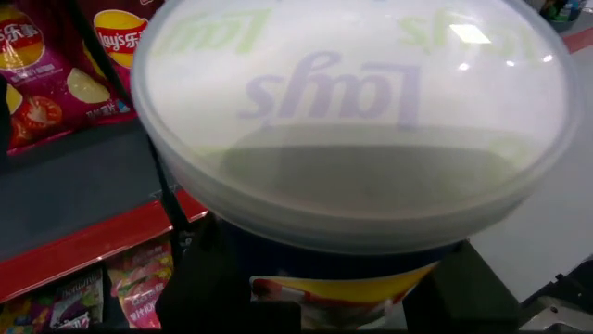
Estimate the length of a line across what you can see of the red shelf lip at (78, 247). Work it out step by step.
Physical size ≈ 3.7 cm
Endpoints: (73, 234), (86, 266)
Size in the image = √((86 − 73)² + (266 − 234)²) = 35 px
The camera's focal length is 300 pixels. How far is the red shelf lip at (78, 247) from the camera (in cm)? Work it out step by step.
Depth = focal length × physical size / size in the image = 300 × 3.7 / 35 = 31.7 cm
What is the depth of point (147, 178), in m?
0.353
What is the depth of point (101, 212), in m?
0.321
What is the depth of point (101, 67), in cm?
42.7
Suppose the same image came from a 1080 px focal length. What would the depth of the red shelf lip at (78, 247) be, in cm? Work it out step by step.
Depth = focal length × physical size / size in the image = 1080 × 3.7 / 35 = 114.2 cm
